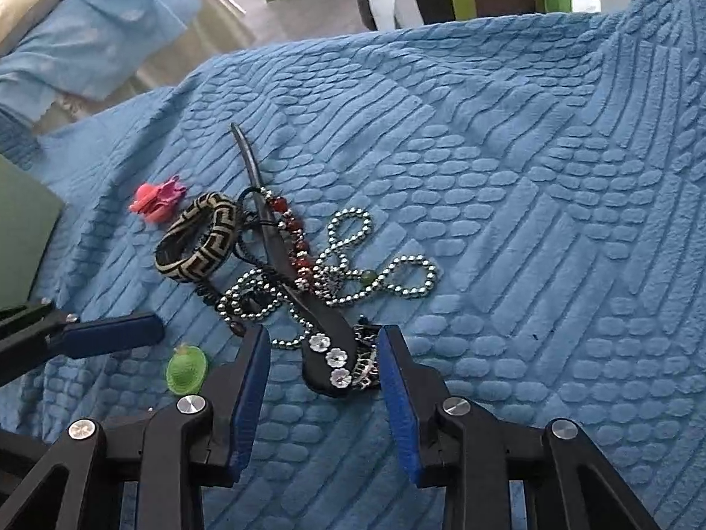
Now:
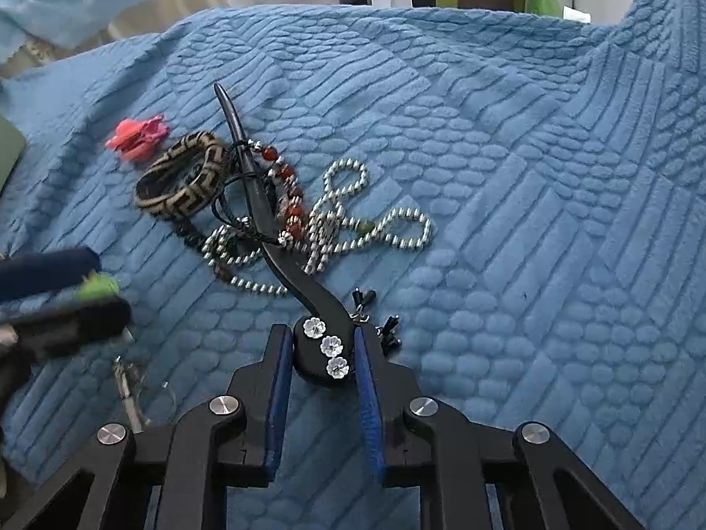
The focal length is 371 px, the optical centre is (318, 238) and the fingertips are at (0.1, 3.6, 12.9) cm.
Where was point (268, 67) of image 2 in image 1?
[273, 114]
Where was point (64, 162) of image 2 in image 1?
[95, 226]
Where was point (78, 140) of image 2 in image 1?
[106, 204]
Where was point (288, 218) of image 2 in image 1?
[299, 269]
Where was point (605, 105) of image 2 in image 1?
[623, 105]
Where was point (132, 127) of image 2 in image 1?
[150, 191]
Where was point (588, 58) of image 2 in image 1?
[601, 53]
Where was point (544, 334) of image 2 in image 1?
[558, 374]
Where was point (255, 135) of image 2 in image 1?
[265, 187]
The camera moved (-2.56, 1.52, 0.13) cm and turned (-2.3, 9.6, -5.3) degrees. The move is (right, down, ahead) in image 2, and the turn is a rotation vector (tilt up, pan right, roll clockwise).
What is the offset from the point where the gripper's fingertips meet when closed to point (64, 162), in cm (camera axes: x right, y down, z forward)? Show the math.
Match in image 1: (95, 226)
Lens distortion: too large to triangulate
Depth ≈ 19.2 cm
Right of the camera ≈ -16.1 cm
Down from the camera ≈ -4.9 cm
From the fingertips = (right, down, depth) − fingertips = (-16.1, -4.9, 19.2) − (0.1, 3.6, 12.9) = (-16.2, -8.5, 6.3) cm
Would closing now pinch that exact spot? no
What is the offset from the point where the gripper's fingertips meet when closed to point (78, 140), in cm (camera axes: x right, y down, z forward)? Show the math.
Match in image 1: (106, 204)
Lens distortion: too large to triangulate
Depth ≈ 19.7 cm
Right of the camera ≈ -15.5 cm
Down from the camera ≈ -6.3 cm
From the fingertips = (right, down, depth) − fingertips = (-15.5, -6.3, 19.7) − (0.1, 3.6, 12.9) = (-15.6, -9.9, 6.8) cm
Would closing now pinch that exact spot? no
